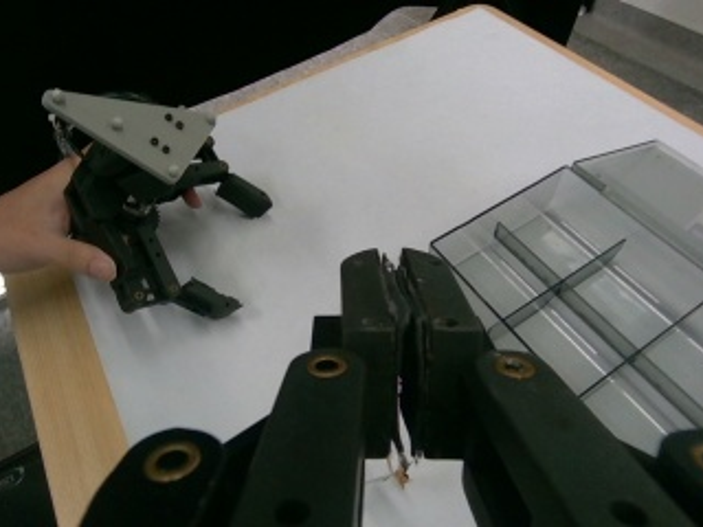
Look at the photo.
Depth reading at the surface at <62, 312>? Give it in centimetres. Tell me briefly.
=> Close to 36.6 cm.
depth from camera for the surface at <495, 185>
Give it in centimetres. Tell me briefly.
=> 39.2 cm.
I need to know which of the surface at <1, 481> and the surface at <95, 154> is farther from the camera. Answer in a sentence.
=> My answer is the surface at <1, 481>.
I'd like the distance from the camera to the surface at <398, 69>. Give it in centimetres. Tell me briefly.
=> Roughly 49.6 cm from the viewpoint.
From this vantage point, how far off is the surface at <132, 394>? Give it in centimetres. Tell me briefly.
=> 30.6 cm, roughly.
